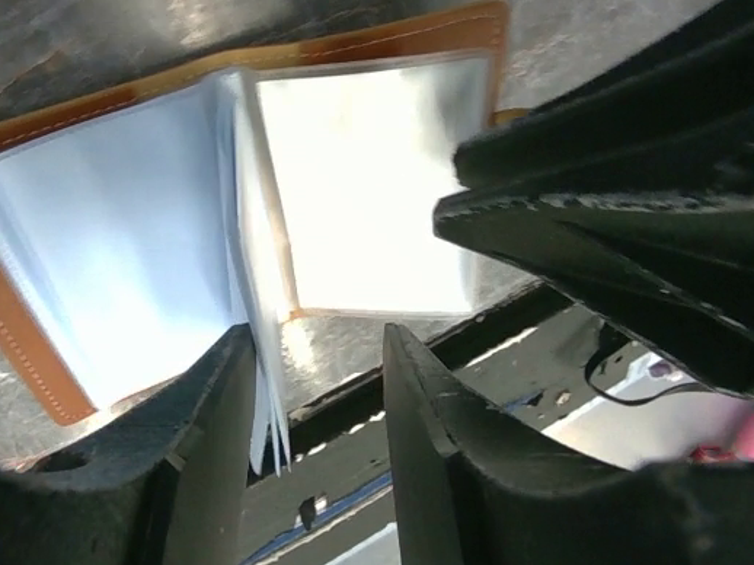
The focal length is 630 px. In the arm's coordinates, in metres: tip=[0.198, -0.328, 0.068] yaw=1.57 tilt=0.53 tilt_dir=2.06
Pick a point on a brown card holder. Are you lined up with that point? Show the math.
Brown card holder: at (469, 26)
Spot straight below the gripper: (248, 241)
Offset right in the image ≈ 0.072 m
Offset up in the image ≈ 0.049 m
Image right, in the arm's axes = (cos(yaw), sin(yaw)) = (cos(1.57), sin(1.57)) = (0.001, 1.000)
Image up, in the arm's axes = (-sin(yaw), cos(yaw)) = (-1.000, 0.001)
Move = offset right × image right + offset up × image up = 0.072 × (0.001, 1.000) + 0.049 × (-1.000, 0.001) = (-0.049, 0.072) m
Goal = tip + move = (0.198, -0.328) + (-0.049, 0.072) = (0.149, -0.256) m
Length of the move = √((-0.049)² + 0.072²) = 0.087 m
Lined up (within 0.02 m)? 0.087 ≥ 0.02, so no
